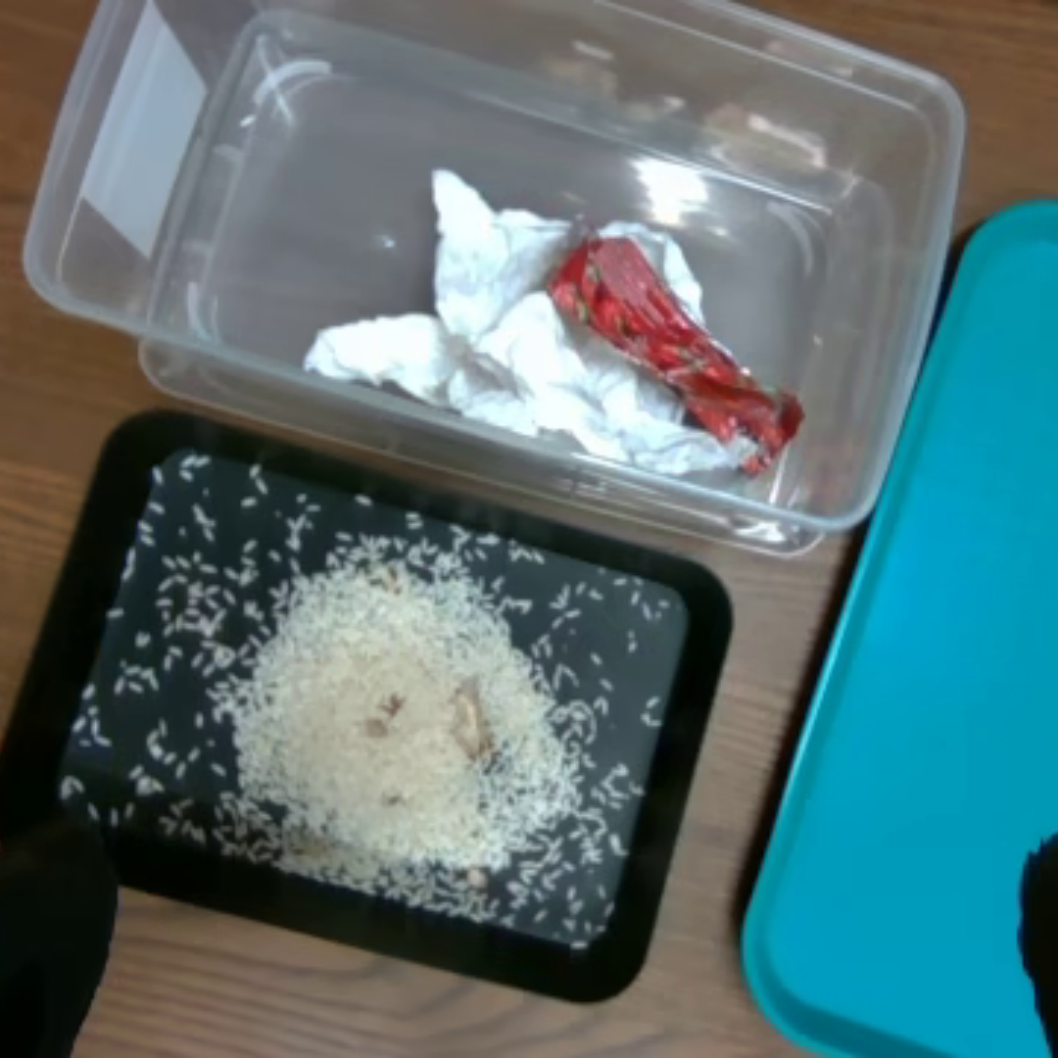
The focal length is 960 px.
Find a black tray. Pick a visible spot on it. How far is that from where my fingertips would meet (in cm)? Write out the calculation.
Where the fingertips would meet: at (563, 869), depth ~ 9.5 cm
Black tray: at (521, 953), depth ~ 41.8 cm
Forward = object depth - fingertip depth = 41.8 - 9.5 = 32.3 cm
Right of the fingertips ~ -2.2 cm
Down from the fingertips ~ 15.1 cm
Distance = sqrt(forward**2 + right**2 + down**2) = sqrt(32.3**2 + (-2.2)**2 + 15.1**2) = 35.7 cm
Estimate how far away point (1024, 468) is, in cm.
46.3
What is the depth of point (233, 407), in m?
0.43
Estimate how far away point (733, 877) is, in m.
0.43
